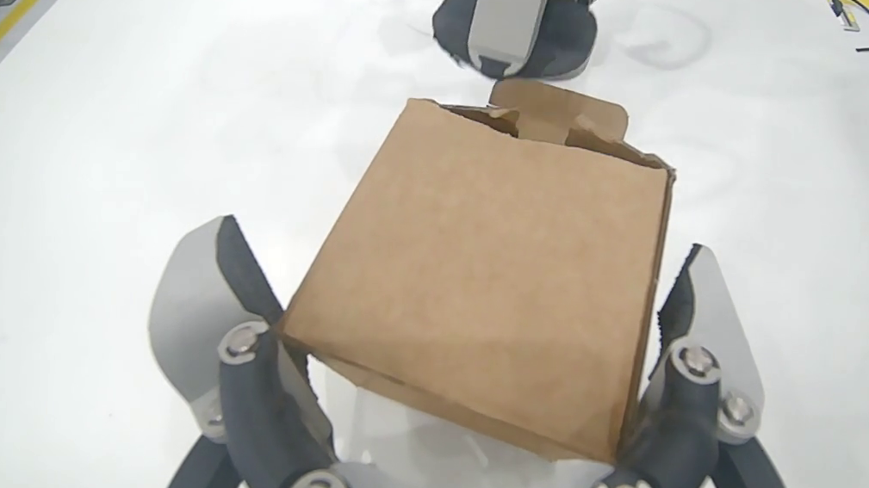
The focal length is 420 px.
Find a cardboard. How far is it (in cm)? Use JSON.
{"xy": [481, 283], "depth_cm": 9.5}
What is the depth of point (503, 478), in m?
0.146
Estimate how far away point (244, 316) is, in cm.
8.6
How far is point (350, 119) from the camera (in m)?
0.231
